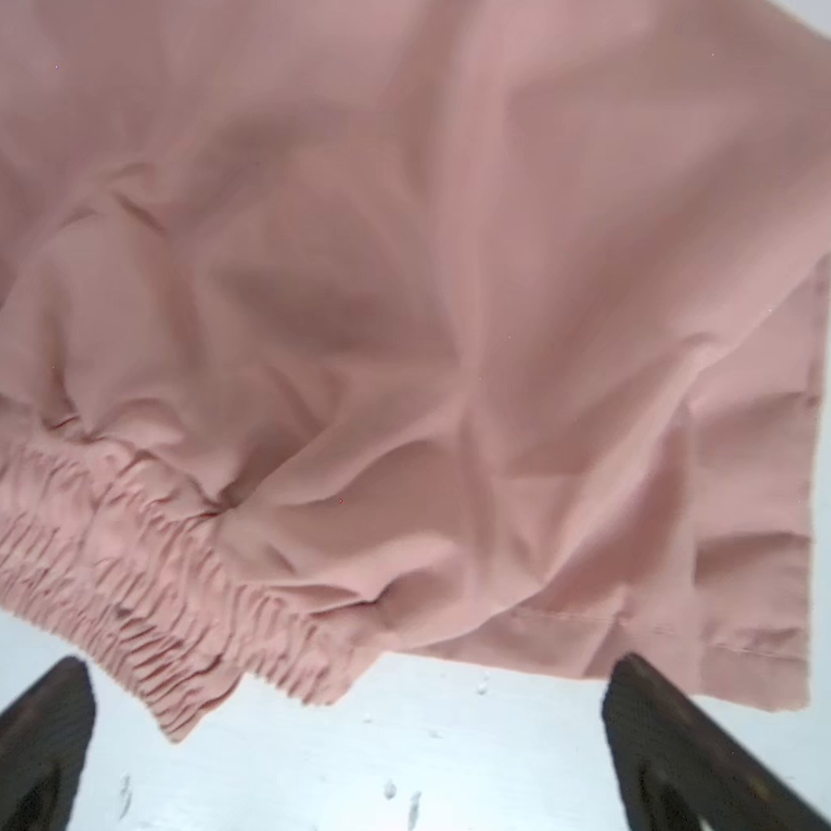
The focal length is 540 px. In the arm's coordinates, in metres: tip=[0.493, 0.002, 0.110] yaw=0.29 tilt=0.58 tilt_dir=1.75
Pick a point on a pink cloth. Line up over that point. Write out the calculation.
Pink cloth: at (310, 300)
Going straight down, the gripper lands at: (327, 598)
Error right in the image ~ -0.005 m
Error up in the image ~ 0.080 m
Image right, in the arm's axes = (cos(yaw), sin(yaw)) = (cos(0.29), sin(0.29)) = (0.958, 0.286)
Image up, in the arm's axes = (-sin(yaw), cos(yaw)) = (-0.286, 0.958)
Move = error right * image right + error up * image up = -0.005 * (0.958, 0.286) + 0.080 * (-0.286, 0.958) = (-0.028, 0.075) m
New position = tip + move = (0.493, 0.002) + (-0.028, 0.075) = (0.465, 0.077) m
Distance to move = sqrt((-0.028)**2 + 0.075**2) = 0.080 m
Lined up before moving (within 0.02 m)? 0.080 >= 0.02, so no
